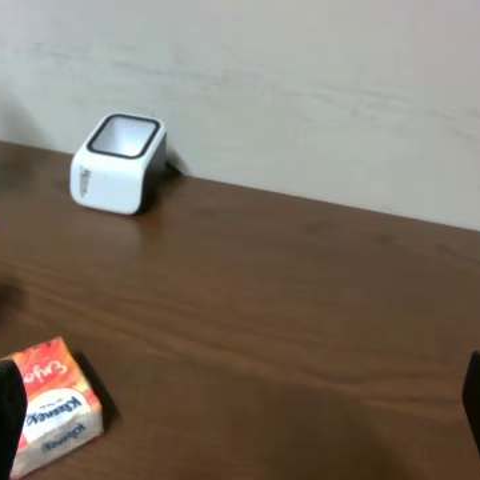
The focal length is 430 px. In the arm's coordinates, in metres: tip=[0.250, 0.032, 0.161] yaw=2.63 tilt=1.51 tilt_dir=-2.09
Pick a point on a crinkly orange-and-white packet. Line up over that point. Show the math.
Crinkly orange-and-white packet: at (63, 424)
Going straight down, the gripper lands: below the picture
Gap right in the picture ~ -0.084 m
Gap up in the picture ~ 0.092 m
Picture right, in the arm's axes = (cos(yaw), sin(yaw)) = (cos(2.63), sin(2.63)) = (-0.872, 0.490)
Picture up, in the arm's axes = (-sin(yaw), cos(yaw)) = (-0.490, -0.872)
Move = gap right * picture right + gap up * picture up = -0.084 * (-0.872, 0.490) + 0.092 * (-0.490, -0.872) = (0.028, -0.121) m
Goal = tip + move = (0.250, 0.032) + (0.028, -0.121) = (0.278, -0.089) m
Length of the move = sqrt(0.028**2 + (-0.121)**2) = 0.124 m
Lined up before moving (within 0.02 m)? 0.124 >= 0.02, so no
